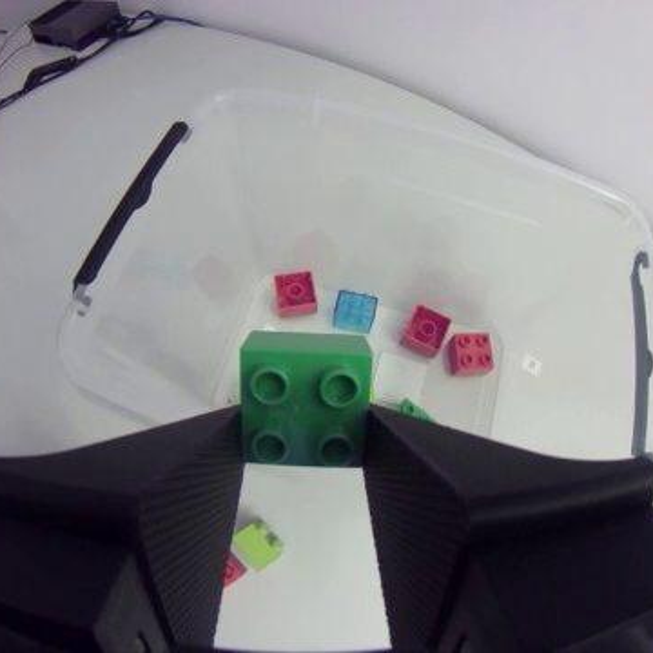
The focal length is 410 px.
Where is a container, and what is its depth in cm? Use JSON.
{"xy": [427, 218], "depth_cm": 25.5}
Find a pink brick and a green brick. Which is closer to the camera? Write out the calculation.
Pink brick: pixel (472, 354), depth: about 31.2 cm
Green brick: pixel (307, 370), depth: about 9.5 cm
Compare the depths: 9.5 < 31.2
Closer: green brick
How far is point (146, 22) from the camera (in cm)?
60.8
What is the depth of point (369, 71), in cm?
51.3
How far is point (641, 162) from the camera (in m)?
0.347
